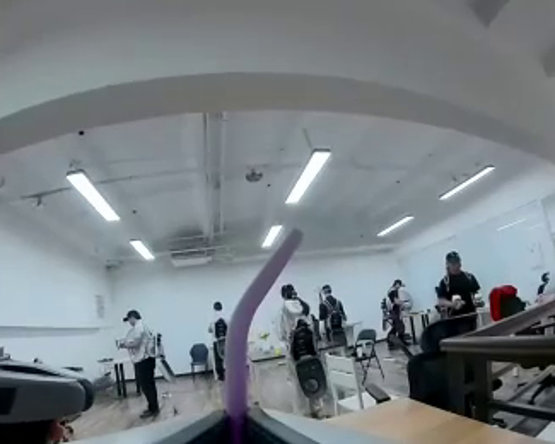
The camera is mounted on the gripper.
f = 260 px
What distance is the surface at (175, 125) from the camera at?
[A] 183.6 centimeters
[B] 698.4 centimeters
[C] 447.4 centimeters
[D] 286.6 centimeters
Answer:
D
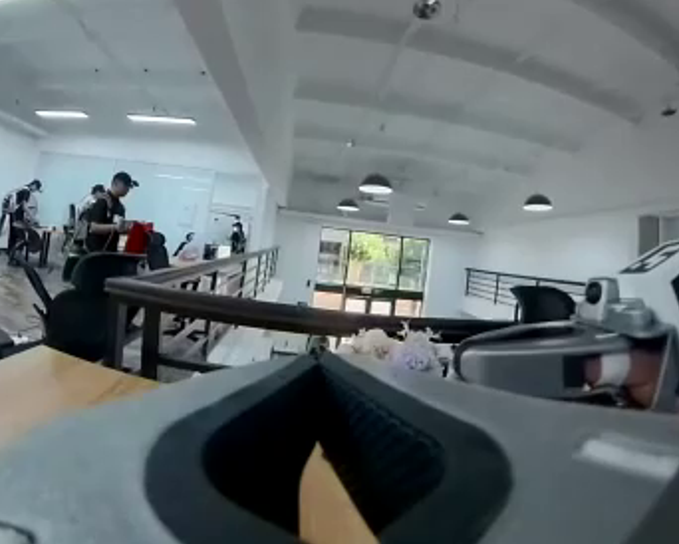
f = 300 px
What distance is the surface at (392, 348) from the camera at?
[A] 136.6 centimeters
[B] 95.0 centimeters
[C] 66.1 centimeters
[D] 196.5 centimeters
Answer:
C
